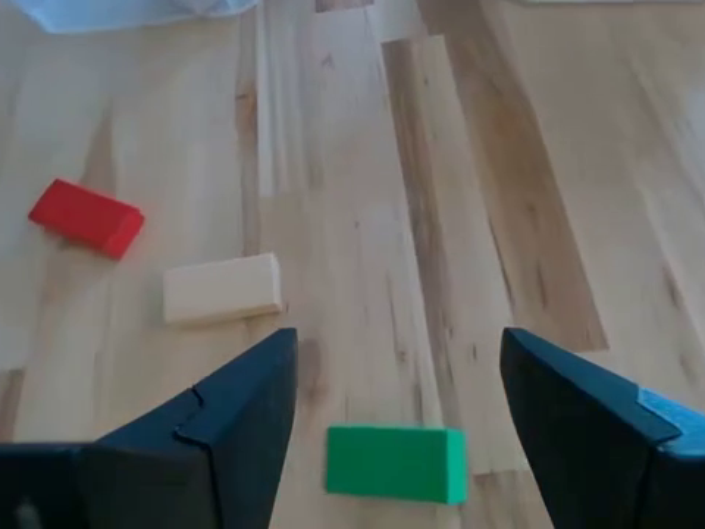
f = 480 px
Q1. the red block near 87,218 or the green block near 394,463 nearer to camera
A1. The green block.

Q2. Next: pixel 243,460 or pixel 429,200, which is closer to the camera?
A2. Pixel 243,460.

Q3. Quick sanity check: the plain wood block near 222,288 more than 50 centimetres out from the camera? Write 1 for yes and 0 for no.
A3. 0

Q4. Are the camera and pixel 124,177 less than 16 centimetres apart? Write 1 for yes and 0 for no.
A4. 0

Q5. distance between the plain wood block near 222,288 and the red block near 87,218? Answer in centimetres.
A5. 9.9 centimetres.

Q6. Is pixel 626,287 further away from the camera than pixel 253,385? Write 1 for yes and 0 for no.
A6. 1

